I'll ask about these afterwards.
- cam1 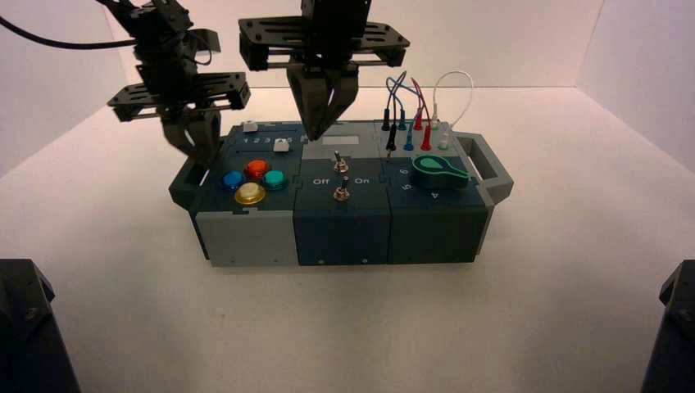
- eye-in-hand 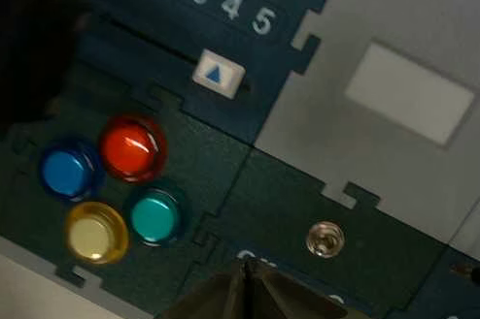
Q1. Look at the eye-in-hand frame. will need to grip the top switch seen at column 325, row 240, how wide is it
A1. 1.8 cm or so.

